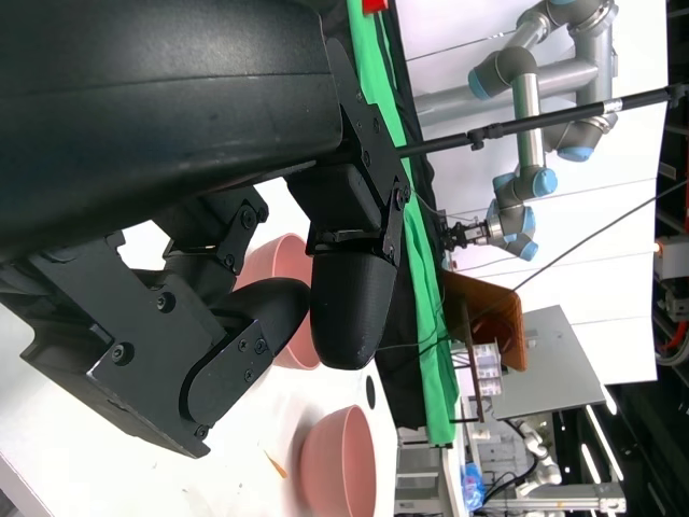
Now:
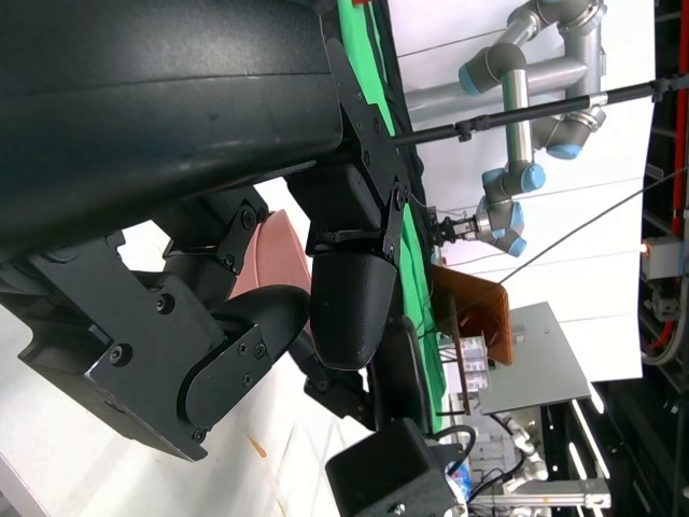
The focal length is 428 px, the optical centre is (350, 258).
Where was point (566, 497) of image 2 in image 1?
[580, 501]
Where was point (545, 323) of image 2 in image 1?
[557, 327]
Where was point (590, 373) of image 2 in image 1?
[603, 376]
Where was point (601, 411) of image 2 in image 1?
[614, 413]
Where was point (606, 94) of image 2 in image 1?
[621, 100]
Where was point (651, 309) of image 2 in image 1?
[665, 310]
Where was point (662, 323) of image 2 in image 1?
[676, 323]
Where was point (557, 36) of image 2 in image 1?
[567, 37]
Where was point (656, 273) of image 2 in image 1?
[669, 272]
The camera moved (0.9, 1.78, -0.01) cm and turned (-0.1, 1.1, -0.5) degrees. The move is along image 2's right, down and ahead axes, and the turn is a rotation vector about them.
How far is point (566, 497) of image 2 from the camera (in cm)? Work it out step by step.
In image 1: (580, 501)
Lens distortion: small
Corrected for the turn = (580, 501) rotated by (0.1, -1.1, 0.5) degrees = (567, 500)
Parallax in y = 500 − 497 = 3 px, too small to triangulate
Depth ≈ 247.9 cm
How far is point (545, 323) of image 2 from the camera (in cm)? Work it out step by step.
In image 1: (557, 327)
Lens distortion: small
Corrected for the turn = (557, 327) rotated by (0.1, -1.1, 0.5) degrees = (546, 327)
Parallax in y = 327 − 323 = 4 px, too small to triangulate
Depth ≈ 168.6 cm
